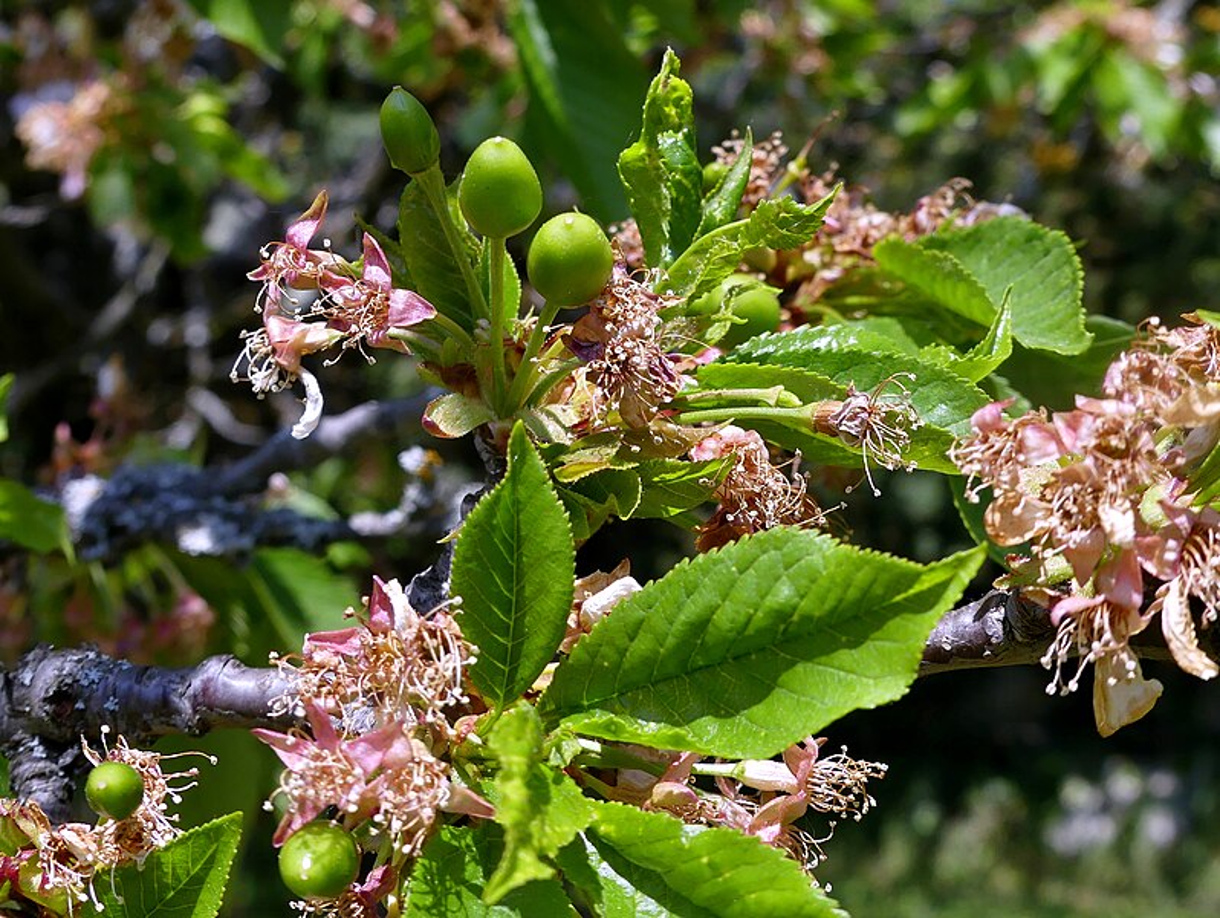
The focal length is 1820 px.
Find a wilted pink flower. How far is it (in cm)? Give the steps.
Location: (386, 661)
Edge pixels: (283, 667), (471, 655)
Apparent size = √((471 - 283)² + (667 - 655)²) = 188 px
Real size ≈ 2.2 cm
Depth = focal length · real size / apparent size = 1820 · 2.2 / 188 = 21.3 cm
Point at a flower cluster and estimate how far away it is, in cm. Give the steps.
Location: (376, 725)
Edge pixels: (337, 906), (395, 582)
Apparent size = √((395 - 337)² + (906 - 582)²) = 329 px
Real size ≈ 3.8 cm
Depth = focal length · real size / apparent size = 1820 · 3.8 / 329 = 21.0 cm
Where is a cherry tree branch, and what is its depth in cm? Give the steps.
Location: (248, 695)
Edge pixels: (0, 722), (1211, 631)
Apparent size = √((1211 - 0)² + (722 - 631)²) = 1214 px
Real size ≈ 17.0 cm
Depth = focal length · real size / apparent size = 1820 · 17.0 / 1214 = 25.5 cm
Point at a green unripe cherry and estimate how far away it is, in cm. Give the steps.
Location: (499, 190)
Edge pixels: (496, 138), (503, 237)
Apparent size = √((503 - 496)² + (237 - 138)²) = 99 px
Real size ≈ 1.2 cm
Depth = focal length · real size / apparent size = 1820 · 1.2 / 99 = 22.1 cm
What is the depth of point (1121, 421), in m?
0.20
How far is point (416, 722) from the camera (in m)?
0.21
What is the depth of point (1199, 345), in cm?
21.1
